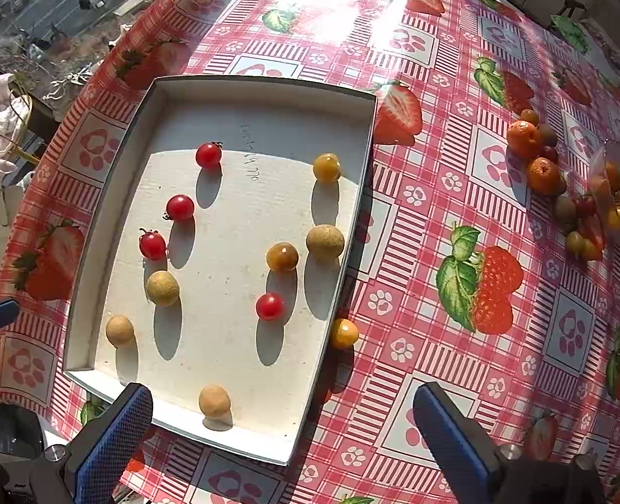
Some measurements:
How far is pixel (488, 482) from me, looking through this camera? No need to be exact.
Looks like 2 inches.

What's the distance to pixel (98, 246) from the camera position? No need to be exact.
Close to 9 inches.

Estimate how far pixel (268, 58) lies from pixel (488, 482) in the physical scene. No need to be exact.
Somewhere around 14 inches.

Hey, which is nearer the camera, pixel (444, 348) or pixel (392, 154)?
The closer one is pixel (444, 348).

